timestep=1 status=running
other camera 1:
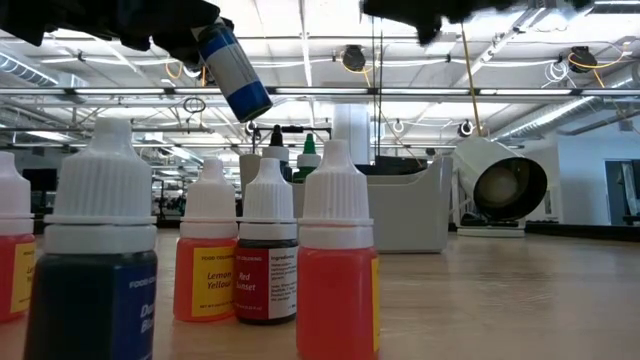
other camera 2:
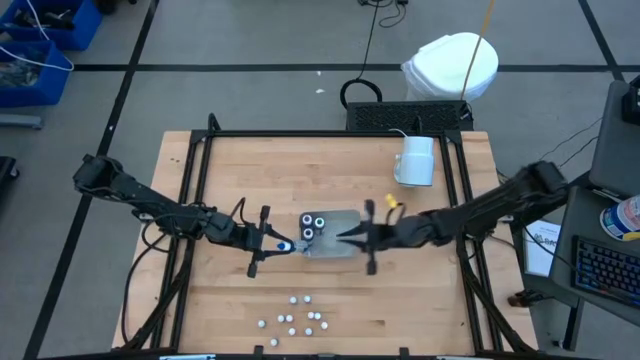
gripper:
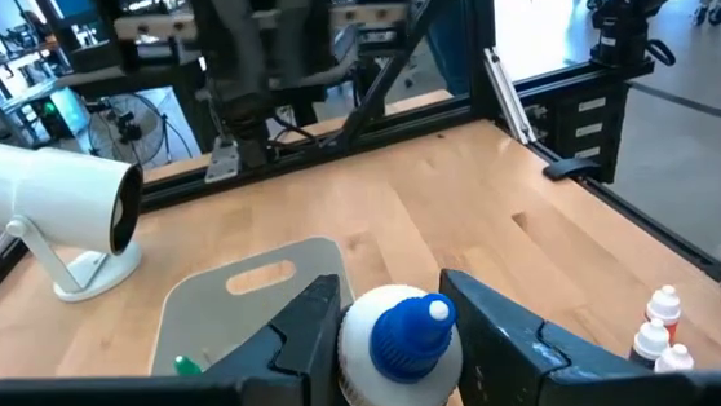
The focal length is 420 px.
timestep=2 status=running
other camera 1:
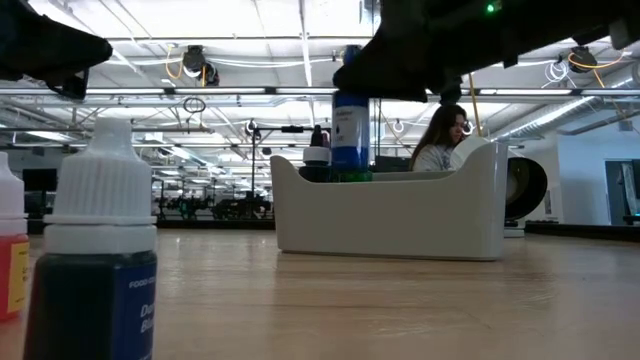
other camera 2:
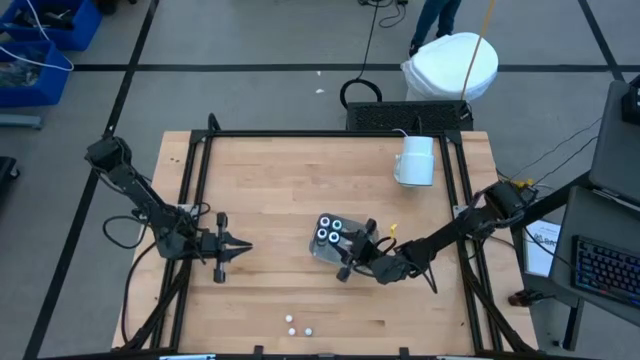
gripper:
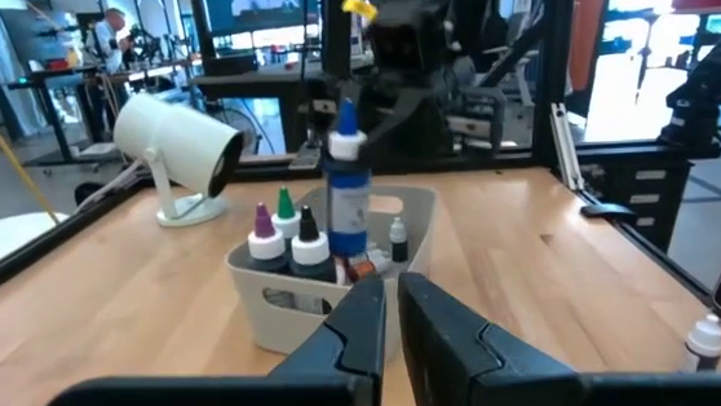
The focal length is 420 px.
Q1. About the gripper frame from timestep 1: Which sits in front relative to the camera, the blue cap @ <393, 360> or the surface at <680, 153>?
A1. blue cap @ <393, 360>

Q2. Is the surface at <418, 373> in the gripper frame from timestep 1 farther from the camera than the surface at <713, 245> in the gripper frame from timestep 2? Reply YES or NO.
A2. NO

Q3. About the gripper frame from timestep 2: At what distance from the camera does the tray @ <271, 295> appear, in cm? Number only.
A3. 30.4

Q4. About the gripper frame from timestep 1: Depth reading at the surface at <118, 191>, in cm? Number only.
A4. 44.0

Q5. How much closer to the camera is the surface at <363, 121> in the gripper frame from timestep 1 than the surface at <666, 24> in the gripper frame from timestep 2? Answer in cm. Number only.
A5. 263.4

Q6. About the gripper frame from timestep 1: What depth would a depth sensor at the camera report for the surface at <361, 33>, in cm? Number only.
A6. 27.4

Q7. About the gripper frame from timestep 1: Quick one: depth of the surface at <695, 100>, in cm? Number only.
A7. 247.4

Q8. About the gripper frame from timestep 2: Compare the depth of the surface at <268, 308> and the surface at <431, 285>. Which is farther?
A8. surface at <268, 308>

